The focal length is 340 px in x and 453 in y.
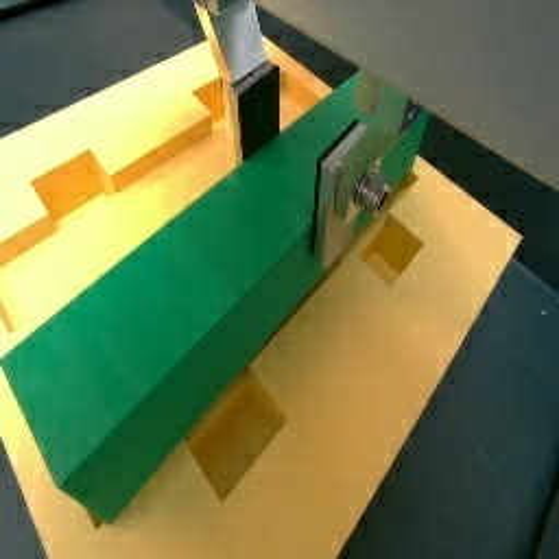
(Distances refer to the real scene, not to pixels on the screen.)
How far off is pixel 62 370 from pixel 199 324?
0.125 feet

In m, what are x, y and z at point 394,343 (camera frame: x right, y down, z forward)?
(0.053, 0.021, 0.148)

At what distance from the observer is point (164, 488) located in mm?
116

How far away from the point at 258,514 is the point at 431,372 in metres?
0.082

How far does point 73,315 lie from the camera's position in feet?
0.331

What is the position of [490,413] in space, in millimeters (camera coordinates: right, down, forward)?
(125, 58, 195)

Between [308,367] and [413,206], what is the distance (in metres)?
0.099

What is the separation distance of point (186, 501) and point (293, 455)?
39 mm

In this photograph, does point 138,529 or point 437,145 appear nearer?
point 138,529

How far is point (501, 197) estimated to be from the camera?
0.793ft

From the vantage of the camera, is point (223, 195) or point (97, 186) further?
point (97, 186)

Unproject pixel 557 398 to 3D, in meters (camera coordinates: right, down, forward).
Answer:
(0.171, 0.054, 0.203)

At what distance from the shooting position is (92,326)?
0.099 m

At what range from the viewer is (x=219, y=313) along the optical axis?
10.4 centimetres

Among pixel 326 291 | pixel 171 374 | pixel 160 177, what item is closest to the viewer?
pixel 171 374

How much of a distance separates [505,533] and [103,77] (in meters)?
0.390

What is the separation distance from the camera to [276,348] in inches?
5.64

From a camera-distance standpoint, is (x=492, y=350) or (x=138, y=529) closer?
(x=138, y=529)

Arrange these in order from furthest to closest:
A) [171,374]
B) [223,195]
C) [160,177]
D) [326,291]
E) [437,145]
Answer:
[437,145]
[160,177]
[326,291]
[223,195]
[171,374]

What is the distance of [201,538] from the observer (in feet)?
0.361

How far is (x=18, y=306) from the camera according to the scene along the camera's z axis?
152 millimetres

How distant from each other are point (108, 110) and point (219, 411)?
0.516 ft

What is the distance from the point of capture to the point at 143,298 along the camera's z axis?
10.5 centimetres
